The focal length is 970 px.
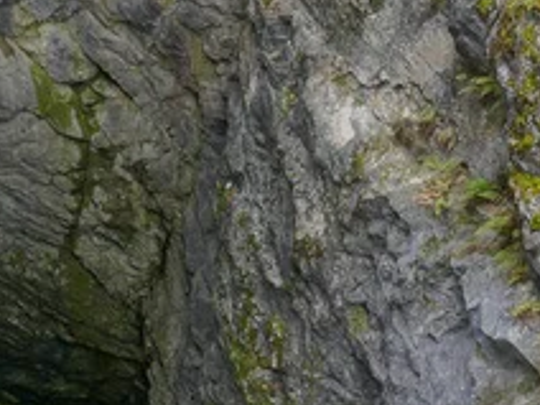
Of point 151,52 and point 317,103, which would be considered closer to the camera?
point 317,103

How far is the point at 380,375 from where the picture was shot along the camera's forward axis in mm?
9988

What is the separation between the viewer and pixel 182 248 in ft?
47.4

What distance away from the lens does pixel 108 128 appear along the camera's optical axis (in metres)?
14.3

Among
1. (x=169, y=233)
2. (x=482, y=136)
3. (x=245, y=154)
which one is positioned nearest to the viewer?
(x=482, y=136)

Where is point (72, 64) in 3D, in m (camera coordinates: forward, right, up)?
(13.75, -2.82, 1.98)

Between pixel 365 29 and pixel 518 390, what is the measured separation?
4030 mm

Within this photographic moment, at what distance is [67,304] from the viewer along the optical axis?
53.6 feet

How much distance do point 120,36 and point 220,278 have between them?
3602 millimetres

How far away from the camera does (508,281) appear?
8.95 m

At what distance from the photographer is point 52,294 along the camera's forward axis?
16.3 metres

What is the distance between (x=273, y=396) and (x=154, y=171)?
4459mm

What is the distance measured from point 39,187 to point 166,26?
3.73 metres

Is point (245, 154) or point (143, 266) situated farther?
point (143, 266)

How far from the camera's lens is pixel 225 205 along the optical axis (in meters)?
12.8

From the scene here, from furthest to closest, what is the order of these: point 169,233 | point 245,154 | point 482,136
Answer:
point 169,233, point 245,154, point 482,136

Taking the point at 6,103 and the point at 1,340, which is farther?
the point at 1,340

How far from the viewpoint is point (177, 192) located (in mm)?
14558

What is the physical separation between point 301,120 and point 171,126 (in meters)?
3.46

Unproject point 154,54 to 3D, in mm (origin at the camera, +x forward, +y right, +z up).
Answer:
(13311, -1589, 2026)

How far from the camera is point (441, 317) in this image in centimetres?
943

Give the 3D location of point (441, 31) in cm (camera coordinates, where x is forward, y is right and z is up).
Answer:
(993, 162, 165)

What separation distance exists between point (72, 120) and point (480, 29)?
6893 millimetres
